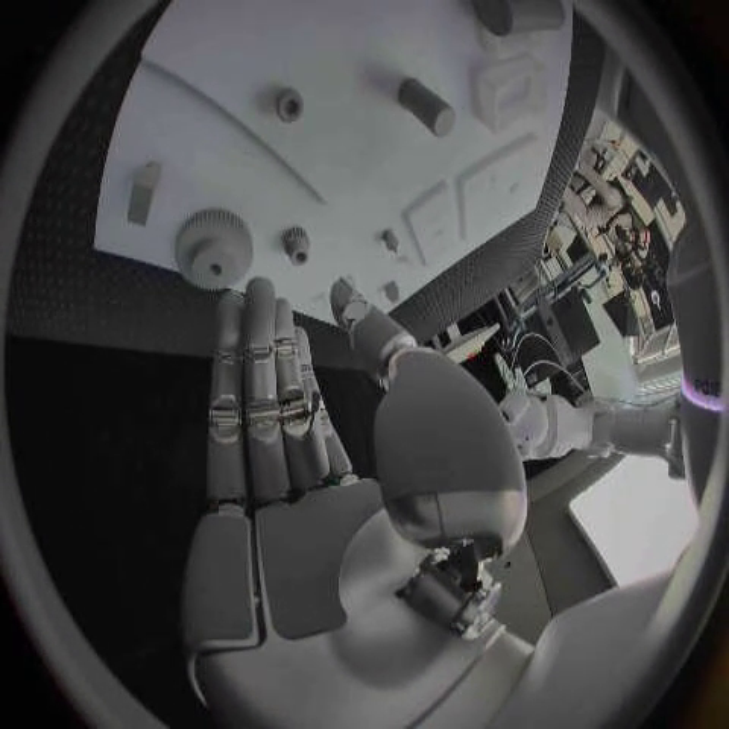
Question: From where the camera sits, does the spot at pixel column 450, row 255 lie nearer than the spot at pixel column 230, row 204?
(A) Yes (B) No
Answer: B

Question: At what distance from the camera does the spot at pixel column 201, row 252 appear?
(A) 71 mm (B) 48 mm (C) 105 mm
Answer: C

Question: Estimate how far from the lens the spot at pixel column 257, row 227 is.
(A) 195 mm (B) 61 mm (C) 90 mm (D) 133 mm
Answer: D

